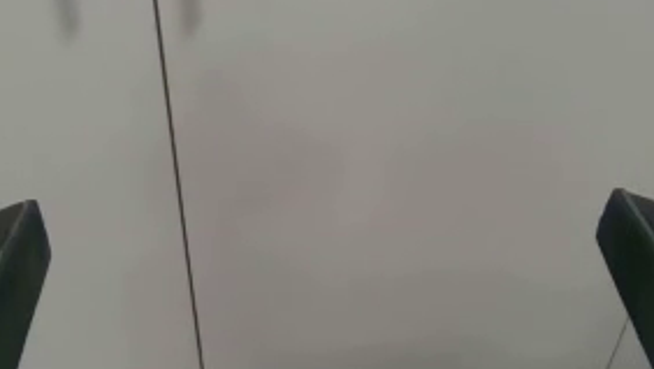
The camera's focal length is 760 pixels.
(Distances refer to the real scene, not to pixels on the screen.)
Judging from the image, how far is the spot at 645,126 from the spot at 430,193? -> 0.166 m
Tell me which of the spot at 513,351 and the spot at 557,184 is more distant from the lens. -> The spot at 513,351
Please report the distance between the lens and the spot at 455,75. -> 0.550 m
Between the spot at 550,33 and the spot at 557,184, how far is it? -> 0.131 m
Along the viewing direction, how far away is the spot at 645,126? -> 0.591 m
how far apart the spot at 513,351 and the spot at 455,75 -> 0.311 m
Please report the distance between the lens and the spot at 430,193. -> 0.609 m
